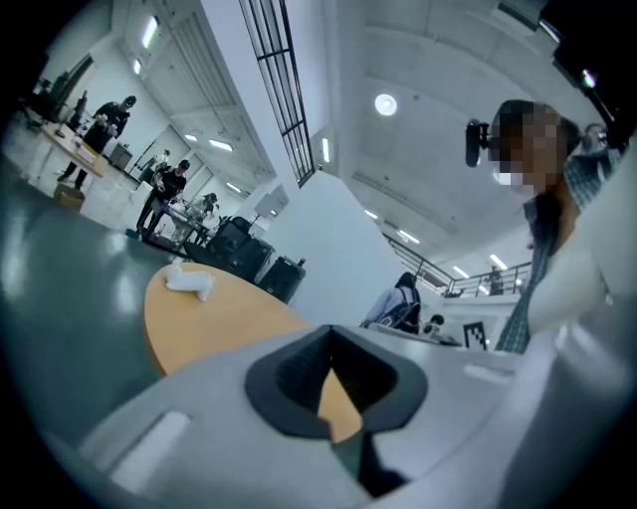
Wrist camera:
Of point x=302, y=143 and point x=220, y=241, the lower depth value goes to point x=220, y=241.
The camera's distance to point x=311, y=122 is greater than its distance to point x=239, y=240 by 1.21 m.
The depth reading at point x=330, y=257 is 3.76 m.
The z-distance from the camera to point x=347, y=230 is 4.03 m.
